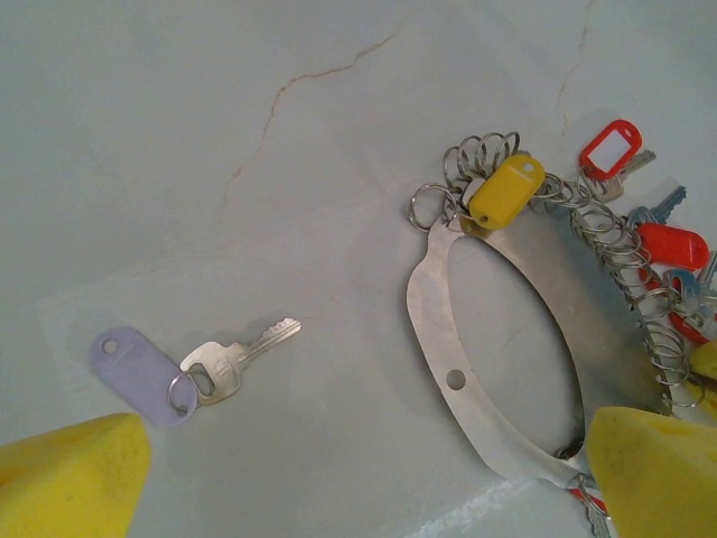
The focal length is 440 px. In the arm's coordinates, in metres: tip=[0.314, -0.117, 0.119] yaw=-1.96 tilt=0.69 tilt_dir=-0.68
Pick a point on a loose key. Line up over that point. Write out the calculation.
Loose key: pixel (230, 363)
Spot straight below the gripper: (311, 396)
Offset right in the picture ~ -0.035 m
Offset up in the picture ~ 0.014 m
Picture right, in the arm's axes = (cos(yaw), sin(yaw)) = (cos(-1.96), sin(-1.96)) = (-0.379, -0.925)
Picture up, in the arm's axes = (-sin(yaw), cos(yaw)) = (0.925, -0.379)
Move = offset right * picture right + offset up * picture up = -0.035 * (-0.379, -0.925) + 0.014 * (0.925, -0.379) = (0.026, 0.027) m
Goal = tip + move = (0.314, -0.117) + (0.026, 0.027) = (0.340, -0.090) m
Length of the move = sqrt(0.026**2 + 0.027**2) = 0.037 m
Lined up to begin with (within 0.02 m)? 0.037 >= 0.02, so no
